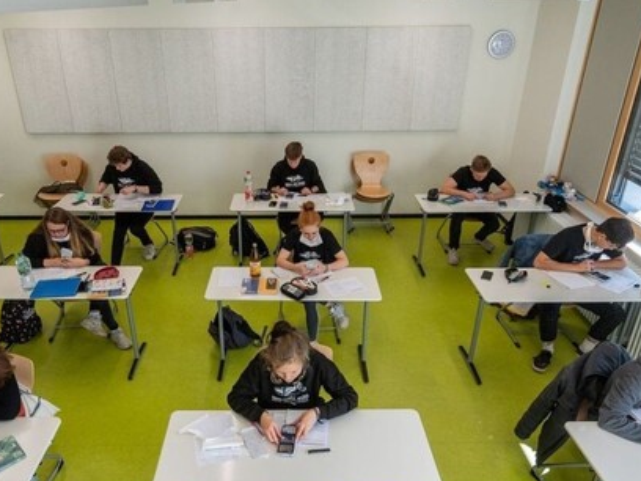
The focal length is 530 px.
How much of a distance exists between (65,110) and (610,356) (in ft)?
22.1

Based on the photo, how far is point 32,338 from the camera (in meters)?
5.03

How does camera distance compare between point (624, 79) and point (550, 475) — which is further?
point (624, 79)

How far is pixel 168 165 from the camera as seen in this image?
7374 millimetres

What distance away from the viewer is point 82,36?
21.7ft

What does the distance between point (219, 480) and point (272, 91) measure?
5.44 m

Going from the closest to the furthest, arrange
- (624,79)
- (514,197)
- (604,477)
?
(604,477) → (624,79) → (514,197)

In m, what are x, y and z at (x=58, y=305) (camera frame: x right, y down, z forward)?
(-2.75, 0.68, 5.51)

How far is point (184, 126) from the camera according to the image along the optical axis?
280 inches

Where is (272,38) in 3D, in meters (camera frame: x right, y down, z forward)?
(-0.61, -2.55, 6.74)

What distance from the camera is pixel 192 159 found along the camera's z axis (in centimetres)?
735

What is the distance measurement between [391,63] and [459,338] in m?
3.71

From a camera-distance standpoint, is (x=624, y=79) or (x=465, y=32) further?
(x=465, y=32)

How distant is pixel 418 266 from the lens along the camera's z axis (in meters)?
6.51

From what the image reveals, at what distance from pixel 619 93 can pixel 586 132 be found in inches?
25.6

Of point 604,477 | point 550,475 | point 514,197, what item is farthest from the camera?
point 514,197

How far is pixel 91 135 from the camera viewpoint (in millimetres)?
7129

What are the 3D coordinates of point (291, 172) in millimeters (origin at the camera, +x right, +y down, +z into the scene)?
(-370, -848, 6608)

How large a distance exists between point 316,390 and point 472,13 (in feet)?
18.4

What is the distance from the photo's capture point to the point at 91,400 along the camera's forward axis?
14.0 ft

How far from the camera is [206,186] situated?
751 centimetres

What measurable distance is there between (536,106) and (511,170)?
3.24 feet

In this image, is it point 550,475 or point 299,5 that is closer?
point 550,475
